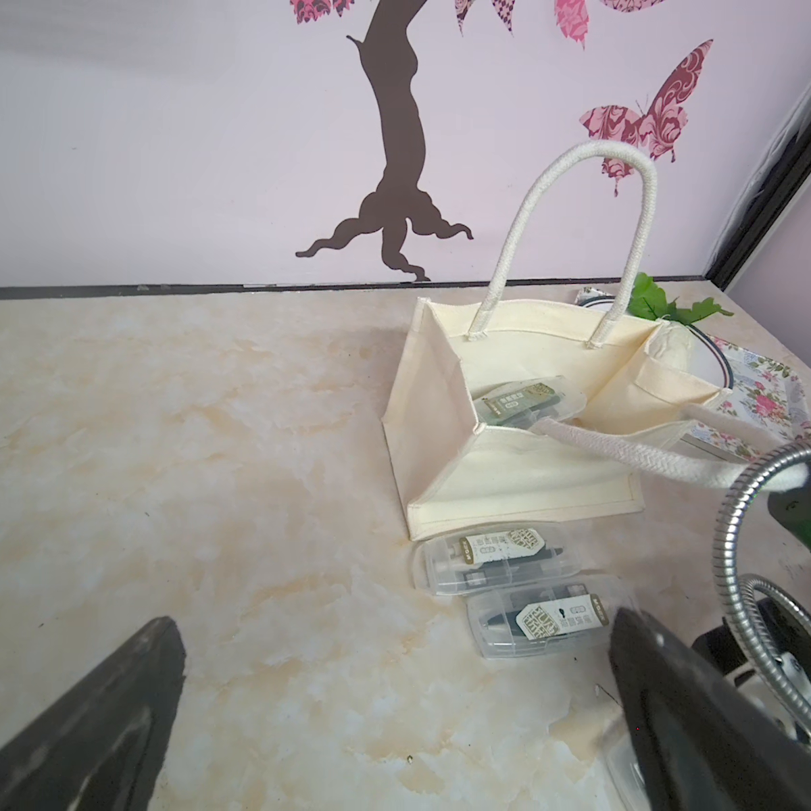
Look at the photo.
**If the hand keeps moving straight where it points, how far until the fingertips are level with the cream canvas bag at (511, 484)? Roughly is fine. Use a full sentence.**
To be level with the cream canvas bag at (511, 484), the gripper must still advance 23 cm.

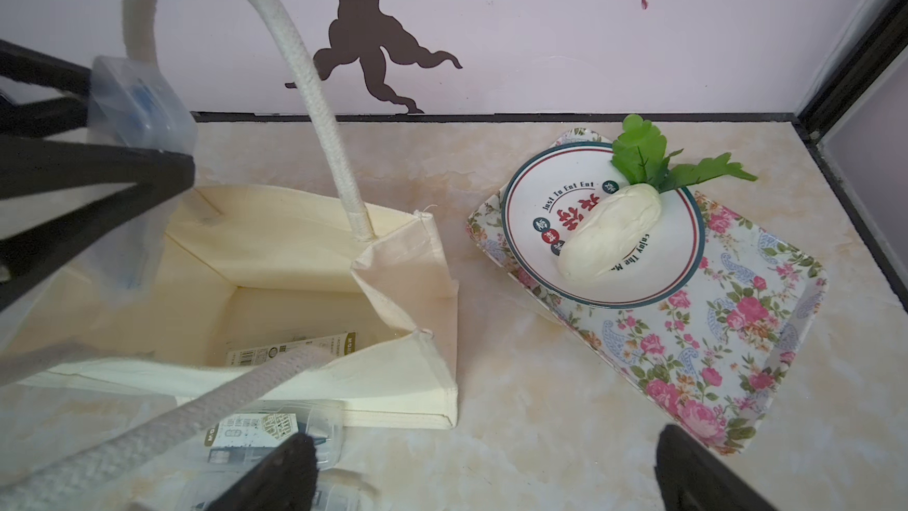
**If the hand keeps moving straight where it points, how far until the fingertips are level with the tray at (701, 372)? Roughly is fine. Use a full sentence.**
To be level with the tray at (701, 372), the gripper must still advance 17 cm.

